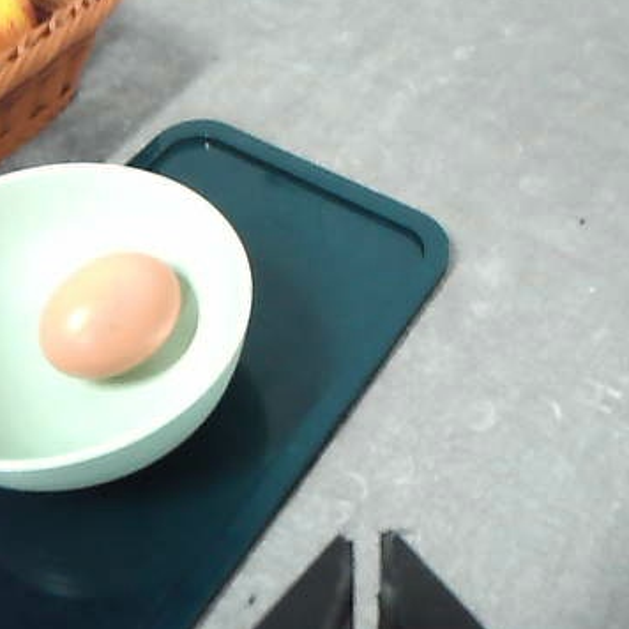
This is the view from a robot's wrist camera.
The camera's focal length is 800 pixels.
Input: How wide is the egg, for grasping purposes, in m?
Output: ~0.057 m
